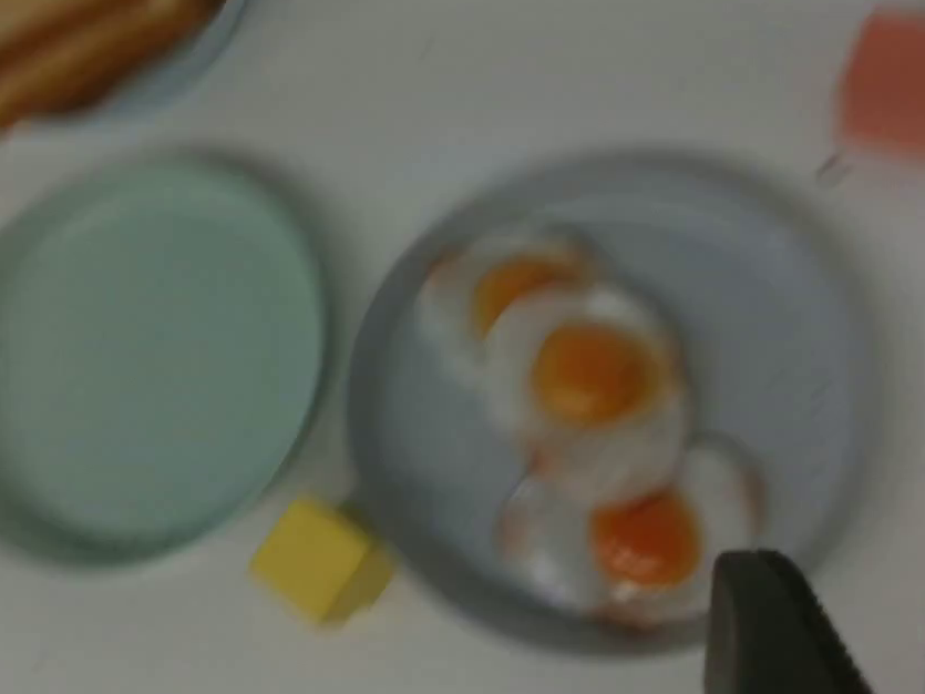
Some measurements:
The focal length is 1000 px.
Q: Determine whether the yellow cube at (322, 562) is wider than 2.2 cm.
A: yes
Q: What's the camera's distance to the mint-green plate at (131, 343) in centimeters? Round it.
A: approximately 44 cm
